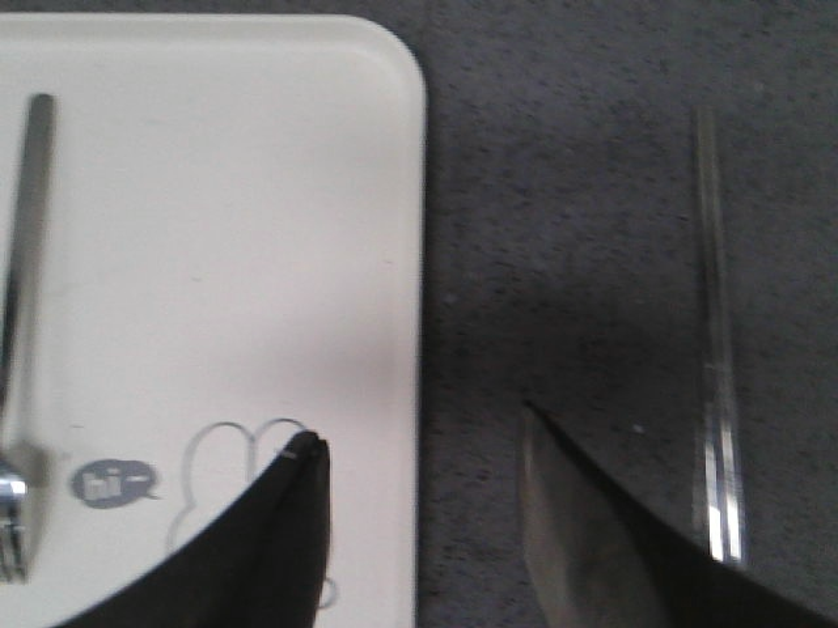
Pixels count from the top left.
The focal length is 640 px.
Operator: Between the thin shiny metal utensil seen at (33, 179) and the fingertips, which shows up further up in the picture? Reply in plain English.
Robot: In the picture, the thin shiny metal utensil seen at (33, 179) appears further up.
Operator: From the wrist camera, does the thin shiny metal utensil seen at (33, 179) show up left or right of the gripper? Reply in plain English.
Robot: Left, that's it.
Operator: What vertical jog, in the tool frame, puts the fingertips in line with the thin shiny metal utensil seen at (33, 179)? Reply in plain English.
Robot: Shift 2.6 centimetres up to line up.
